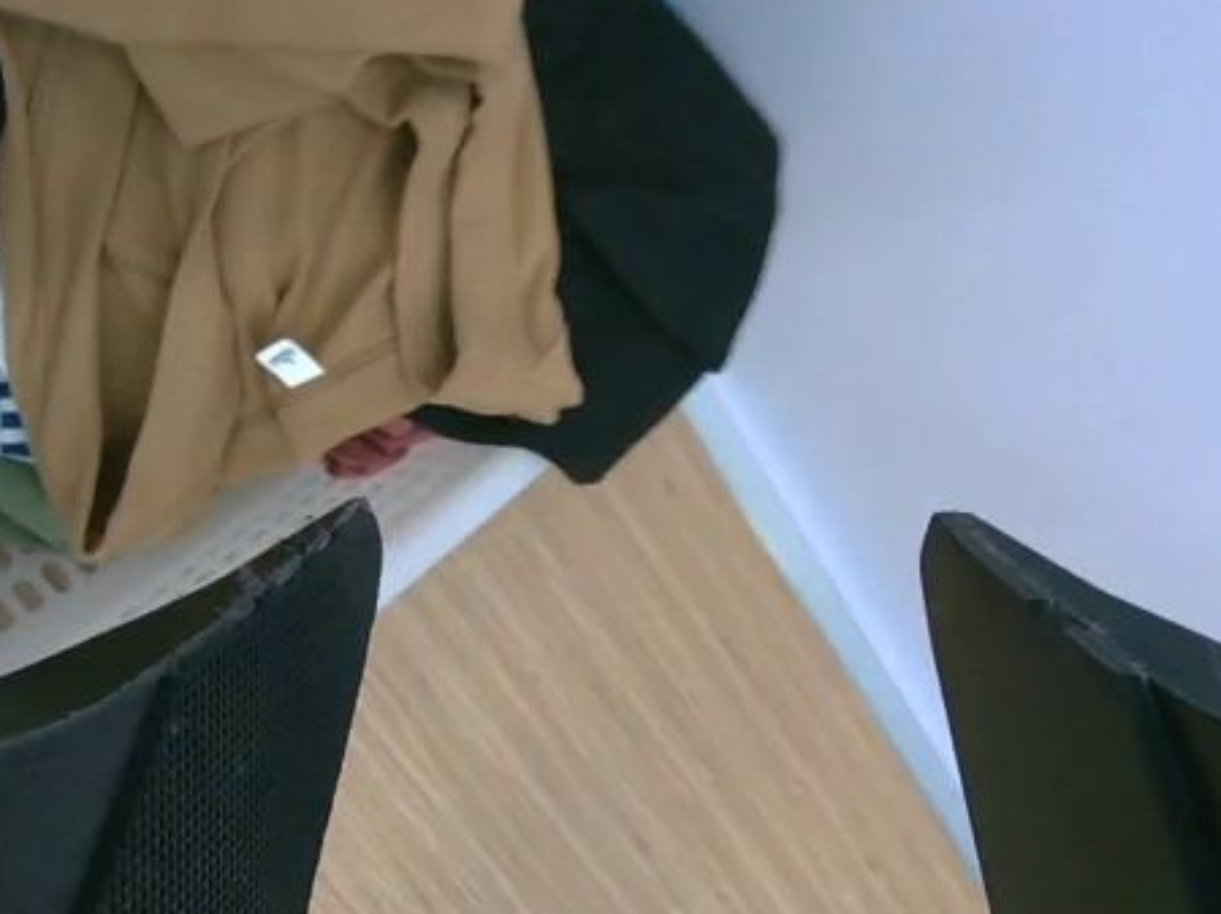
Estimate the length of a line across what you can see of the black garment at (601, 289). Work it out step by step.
Real size: about 17.2 cm
Opposite edges: (561, 466), (667, 6)
Size in pixels = sqrt((667 - 561)^2 + (466 - 6)^2) = 472 px
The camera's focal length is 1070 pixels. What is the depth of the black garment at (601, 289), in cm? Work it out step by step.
Depth = focal length * real size / size in pixels = 1070 * 17.2 / 472 = 39.0 cm
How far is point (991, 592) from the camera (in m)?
0.120
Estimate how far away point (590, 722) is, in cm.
46.3
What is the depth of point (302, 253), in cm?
30.1
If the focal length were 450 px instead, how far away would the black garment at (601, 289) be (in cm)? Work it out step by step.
Depth = focal length * real size / size in pixels = 450 * 17.2 / 472 = 16.4 cm
